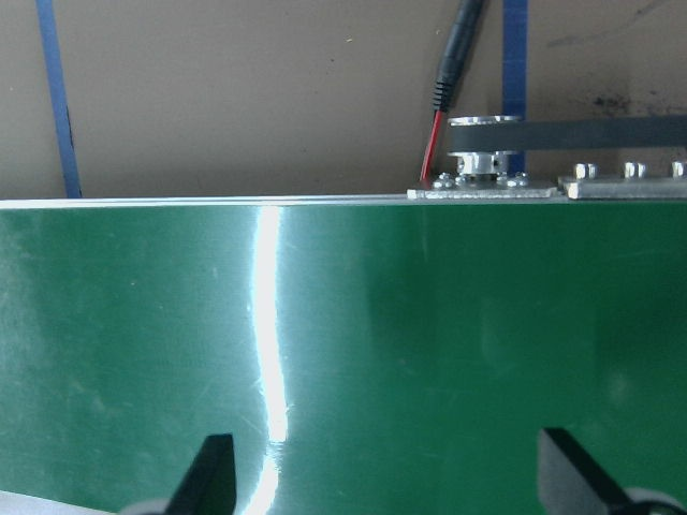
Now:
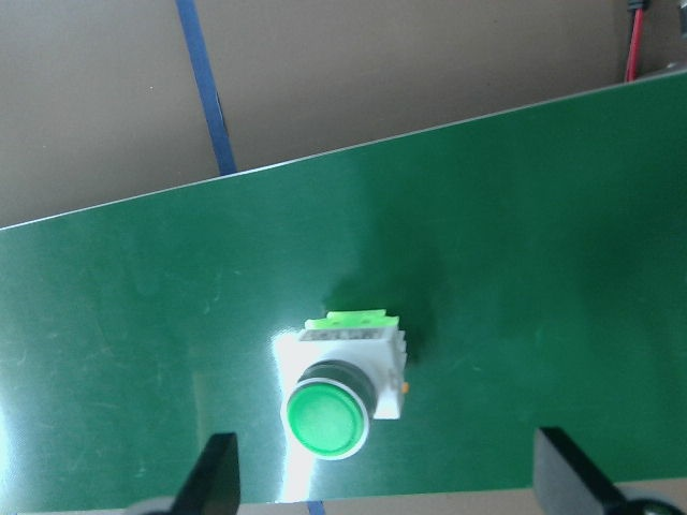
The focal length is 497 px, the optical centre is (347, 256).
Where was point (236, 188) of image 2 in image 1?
[19, 216]
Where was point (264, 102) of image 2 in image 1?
[107, 122]
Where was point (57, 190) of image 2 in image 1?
out of view
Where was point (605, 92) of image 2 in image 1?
[326, 205]
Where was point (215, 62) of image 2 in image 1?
[68, 75]
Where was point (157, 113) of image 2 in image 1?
[14, 111]
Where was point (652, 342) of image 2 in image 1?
[347, 434]
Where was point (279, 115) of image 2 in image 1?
[120, 137]
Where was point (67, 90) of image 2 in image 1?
out of view
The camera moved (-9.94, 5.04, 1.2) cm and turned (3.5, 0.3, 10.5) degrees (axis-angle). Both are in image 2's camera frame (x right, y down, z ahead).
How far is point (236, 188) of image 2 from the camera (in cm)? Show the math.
Same point in image 1: (19, 216)
Lens distortion: small
Corrected for the turn = (19, 216) rotated by (-3.5, -0.3, -10.5) degrees = (16, 307)
Disparity in x = 16 - 236 = -220 px
Pixels from centre = 16 - 347 = -331 px
Depth = (focal length * move right - pixels from centre * move ahead) / disparity = (497 * (-9.94) - (-331) * 1.2) / (-220) = (-4940.18 - (-397.2)) / (-220) = -4542.98 / (-220) = 20.6 cm
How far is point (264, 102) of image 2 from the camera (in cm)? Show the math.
Same point in image 1: (107, 122)
Lens distortion: small
Corrected for the turn = (107, 122) rotated by (-3.5, -0.3, -10.5) degrees = (89, 199)
Disparity in x = 89 - 264 = -175 px
Pixels from centre = 89 - 347 = -258 px
Depth = (focal length * move right - pixels from centre * move ahead) / disparity = (497 * (-9.94) - (-258) * 1.2) / (-175) = (-4940.18 - (-309.6)) / (-175) = -4630.58 / (-175) = 26.5 cm
